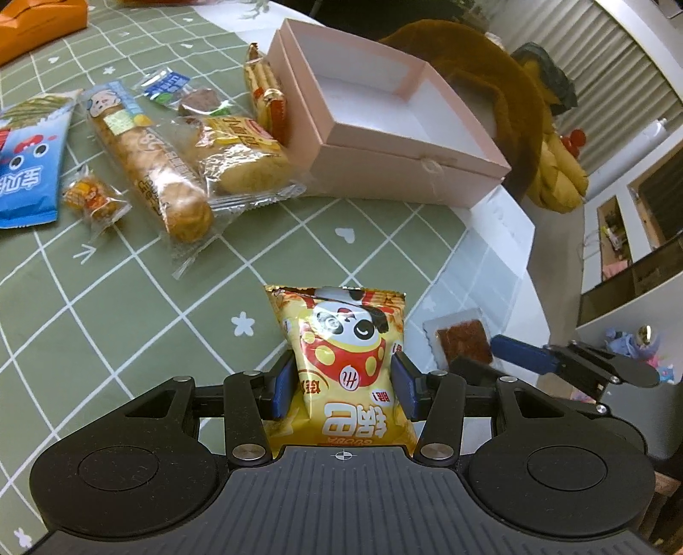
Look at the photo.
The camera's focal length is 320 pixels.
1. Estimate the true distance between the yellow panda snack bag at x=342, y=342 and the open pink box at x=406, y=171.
About 15.4 cm, straight-line.
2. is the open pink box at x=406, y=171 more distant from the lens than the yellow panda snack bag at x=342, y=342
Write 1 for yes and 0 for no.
1
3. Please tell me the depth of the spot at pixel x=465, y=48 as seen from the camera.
The spot at pixel x=465, y=48 sits about 56.6 cm away.
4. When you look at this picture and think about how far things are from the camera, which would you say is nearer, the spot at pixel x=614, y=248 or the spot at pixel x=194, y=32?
The spot at pixel x=194, y=32, I think.
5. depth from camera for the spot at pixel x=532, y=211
About 223.0 cm from the camera.
